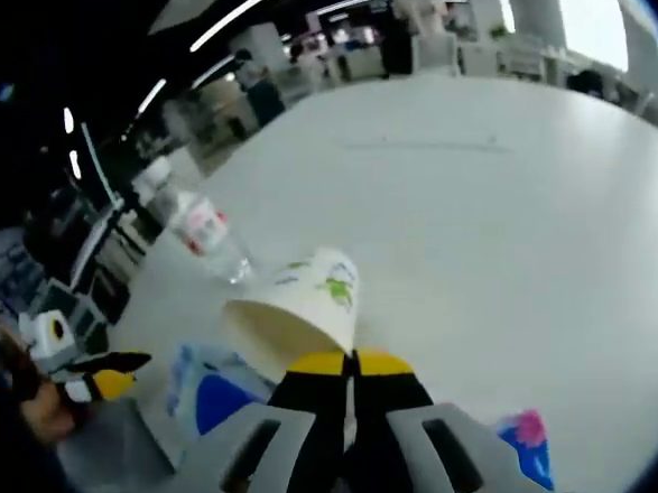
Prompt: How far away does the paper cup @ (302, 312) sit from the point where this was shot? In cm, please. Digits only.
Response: 10.0

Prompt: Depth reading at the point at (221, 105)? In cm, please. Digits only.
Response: 384.9

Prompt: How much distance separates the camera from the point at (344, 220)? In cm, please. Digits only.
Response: 29.1

